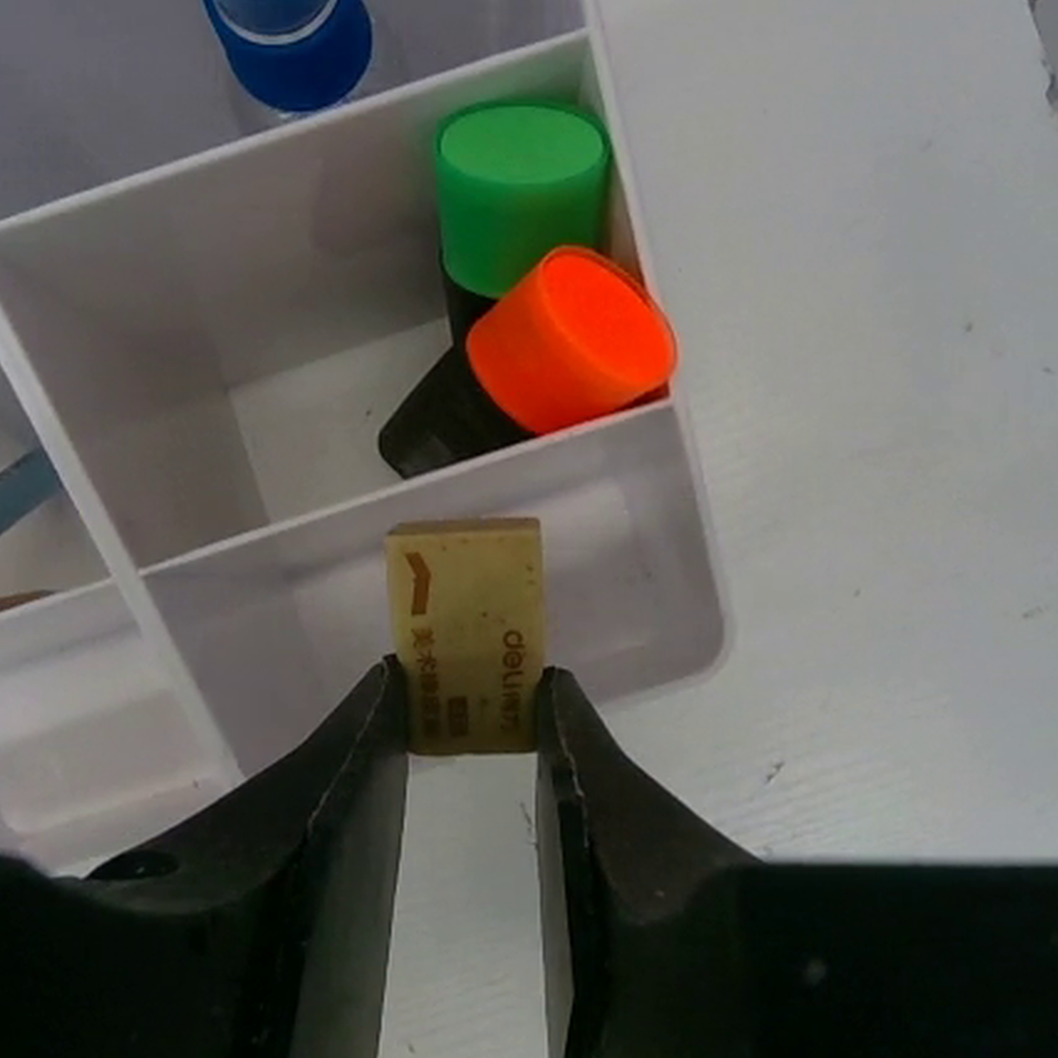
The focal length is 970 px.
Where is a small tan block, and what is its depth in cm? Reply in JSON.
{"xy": [462, 576], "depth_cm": 14.5}
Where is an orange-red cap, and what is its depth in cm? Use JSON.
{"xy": [573, 345], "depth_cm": 14.4}
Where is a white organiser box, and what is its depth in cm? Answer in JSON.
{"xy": [159, 296], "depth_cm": 17.4}
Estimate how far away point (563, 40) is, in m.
0.134
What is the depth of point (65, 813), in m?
0.253
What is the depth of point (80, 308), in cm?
16.7
